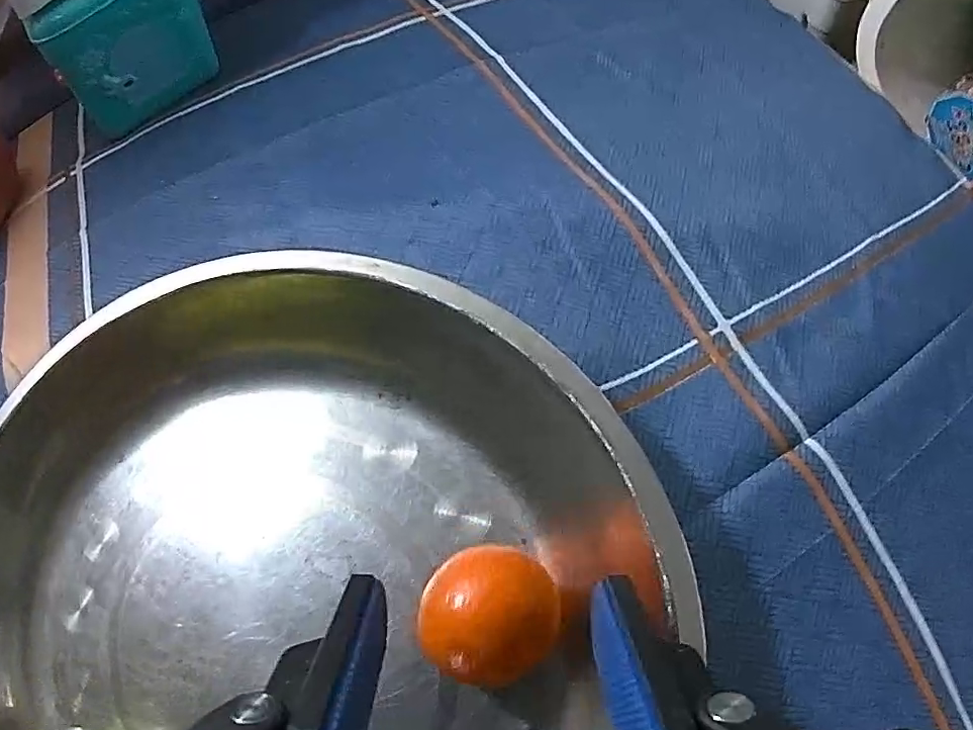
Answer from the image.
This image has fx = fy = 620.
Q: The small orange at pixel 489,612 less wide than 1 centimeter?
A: No.
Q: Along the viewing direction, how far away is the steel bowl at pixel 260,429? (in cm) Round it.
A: Around 19 centimeters.
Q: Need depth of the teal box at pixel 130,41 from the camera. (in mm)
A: Around 206 millimeters.
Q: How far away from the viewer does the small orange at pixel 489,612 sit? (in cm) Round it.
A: Around 14 centimeters.
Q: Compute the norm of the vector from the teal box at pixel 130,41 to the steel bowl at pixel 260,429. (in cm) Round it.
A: Around 20 centimeters.
